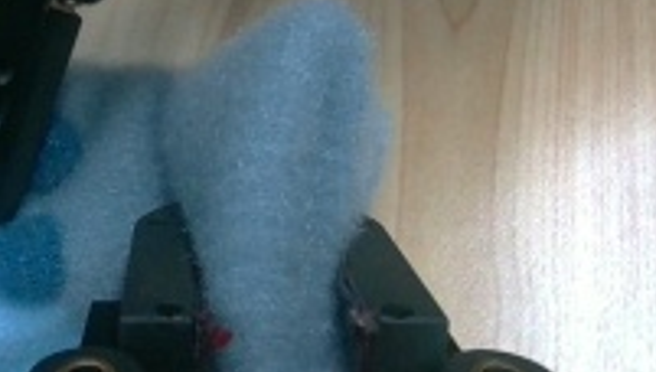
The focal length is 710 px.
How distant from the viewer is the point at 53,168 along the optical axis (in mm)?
90

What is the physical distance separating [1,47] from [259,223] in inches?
1.52

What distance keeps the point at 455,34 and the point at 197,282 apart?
0.391 ft

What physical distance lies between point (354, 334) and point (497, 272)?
3.34 inches

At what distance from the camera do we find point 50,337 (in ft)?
0.281

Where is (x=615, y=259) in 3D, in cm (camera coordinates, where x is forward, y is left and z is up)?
(15.8, -5.7, -1.6)

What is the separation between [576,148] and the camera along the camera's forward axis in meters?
0.169

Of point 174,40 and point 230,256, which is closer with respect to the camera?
point 230,256

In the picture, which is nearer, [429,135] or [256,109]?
[256,109]

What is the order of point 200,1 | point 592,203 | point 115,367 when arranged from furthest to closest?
point 200,1
point 592,203
point 115,367

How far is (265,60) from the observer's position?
9.2cm

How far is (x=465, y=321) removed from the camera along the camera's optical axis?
153 millimetres

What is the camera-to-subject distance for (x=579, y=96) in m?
0.174

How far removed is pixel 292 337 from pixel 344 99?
33mm

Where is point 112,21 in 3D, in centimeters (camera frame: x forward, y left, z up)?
(18.6, 5.8, 4.4)

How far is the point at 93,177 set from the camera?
0.297 ft

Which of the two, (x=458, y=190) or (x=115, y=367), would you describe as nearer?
(x=115, y=367)

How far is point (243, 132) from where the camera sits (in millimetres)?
89

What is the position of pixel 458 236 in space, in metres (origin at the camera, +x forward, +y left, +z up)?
(0.160, -0.027, -0.011)

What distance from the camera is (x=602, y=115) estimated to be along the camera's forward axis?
0.172 meters

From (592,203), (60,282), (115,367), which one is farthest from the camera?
(592,203)
